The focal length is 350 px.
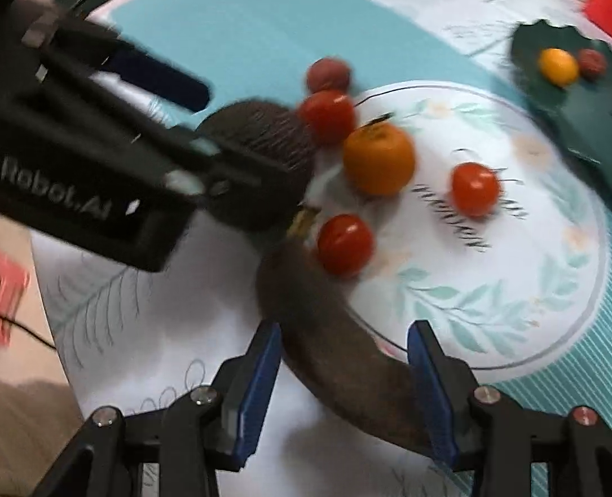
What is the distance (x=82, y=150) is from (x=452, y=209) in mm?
172

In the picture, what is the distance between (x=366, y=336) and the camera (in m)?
0.12

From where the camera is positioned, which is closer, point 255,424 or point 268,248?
point 255,424

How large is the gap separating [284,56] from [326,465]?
10.55 inches

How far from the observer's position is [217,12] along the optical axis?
0.28 metres

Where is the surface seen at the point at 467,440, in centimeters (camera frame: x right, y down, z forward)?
(3.5, 4.4, 6.3)

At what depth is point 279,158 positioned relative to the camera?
13.8 cm

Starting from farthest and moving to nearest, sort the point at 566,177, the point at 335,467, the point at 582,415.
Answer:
the point at 566,177 → the point at 335,467 → the point at 582,415

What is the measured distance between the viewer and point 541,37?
0.730ft

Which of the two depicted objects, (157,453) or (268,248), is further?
(268,248)

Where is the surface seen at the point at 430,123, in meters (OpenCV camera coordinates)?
(0.078, -0.080, 0.200)

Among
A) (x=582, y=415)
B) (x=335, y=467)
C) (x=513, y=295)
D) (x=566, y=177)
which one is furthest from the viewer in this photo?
(x=566, y=177)

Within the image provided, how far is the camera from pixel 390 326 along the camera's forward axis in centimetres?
15.2

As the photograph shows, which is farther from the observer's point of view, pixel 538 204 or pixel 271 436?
pixel 538 204

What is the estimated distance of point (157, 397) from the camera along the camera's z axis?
0.477ft

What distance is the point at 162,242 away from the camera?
69mm

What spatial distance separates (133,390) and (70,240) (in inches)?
4.81

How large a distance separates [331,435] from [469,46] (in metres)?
0.31

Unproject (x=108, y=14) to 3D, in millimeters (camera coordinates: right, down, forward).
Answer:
(-282, -310, 331)

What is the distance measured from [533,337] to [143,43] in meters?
0.40

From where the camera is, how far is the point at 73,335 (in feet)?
0.53

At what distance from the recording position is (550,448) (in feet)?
0.19

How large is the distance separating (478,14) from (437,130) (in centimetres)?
20.3
